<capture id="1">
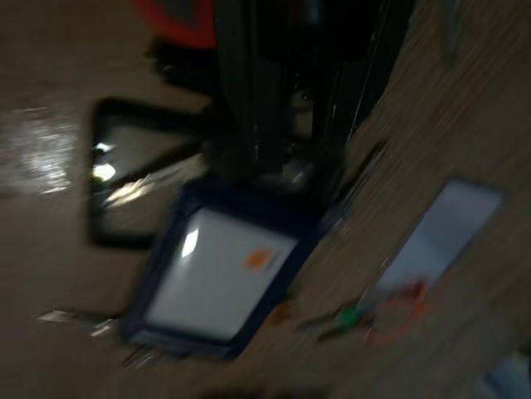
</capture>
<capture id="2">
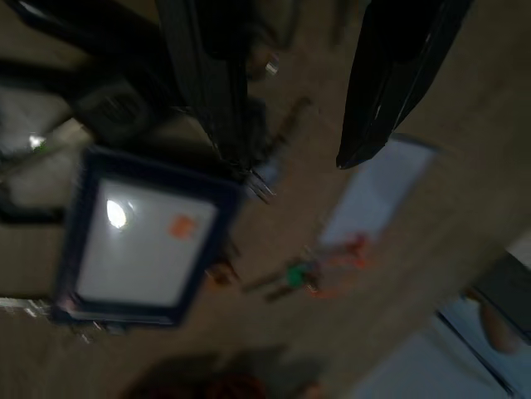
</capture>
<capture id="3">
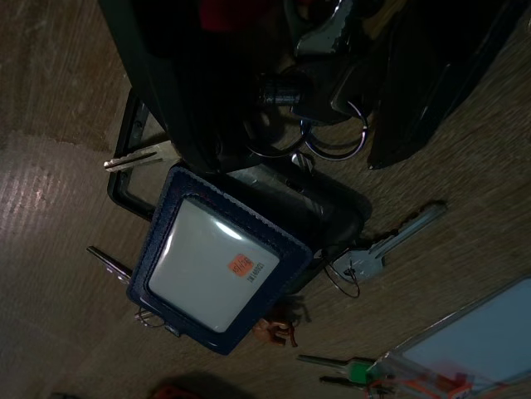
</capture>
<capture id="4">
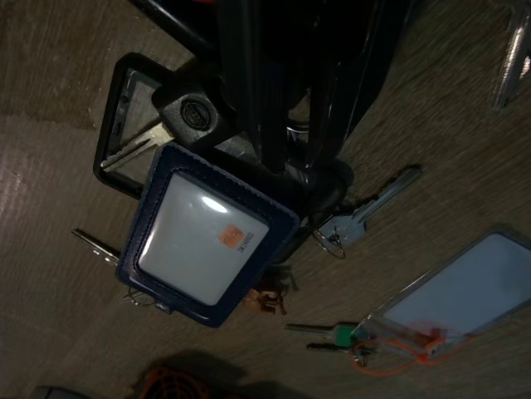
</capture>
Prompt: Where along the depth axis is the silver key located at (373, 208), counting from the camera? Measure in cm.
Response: Maybe 15.5 centimetres.

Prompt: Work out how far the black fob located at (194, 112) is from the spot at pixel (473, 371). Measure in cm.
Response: Best guess: 26.3 centimetres.

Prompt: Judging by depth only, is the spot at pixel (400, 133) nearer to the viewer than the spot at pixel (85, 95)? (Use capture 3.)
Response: Yep.

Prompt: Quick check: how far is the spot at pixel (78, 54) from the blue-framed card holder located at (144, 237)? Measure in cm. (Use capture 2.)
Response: I'd say 8.0 centimetres.

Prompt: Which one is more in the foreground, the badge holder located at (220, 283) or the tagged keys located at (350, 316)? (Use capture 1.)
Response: Closer: the badge holder

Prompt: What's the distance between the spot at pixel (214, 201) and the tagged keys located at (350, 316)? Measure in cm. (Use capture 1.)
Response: Approximately 15.5 centimetres.

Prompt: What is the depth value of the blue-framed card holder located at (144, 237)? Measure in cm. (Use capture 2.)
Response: Approximately 15.5 centimetres.

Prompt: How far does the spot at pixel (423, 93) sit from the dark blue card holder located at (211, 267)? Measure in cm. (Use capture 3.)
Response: I'd say 12.0 centimetres.

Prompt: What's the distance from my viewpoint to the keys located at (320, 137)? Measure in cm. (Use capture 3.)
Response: That's 12.3 centimetres.

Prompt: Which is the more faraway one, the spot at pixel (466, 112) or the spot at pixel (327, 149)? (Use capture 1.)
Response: It's the spot at pixel (466, 112).

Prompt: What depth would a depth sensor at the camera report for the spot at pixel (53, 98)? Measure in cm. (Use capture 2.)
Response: About 11.8 centimetres from the camera.

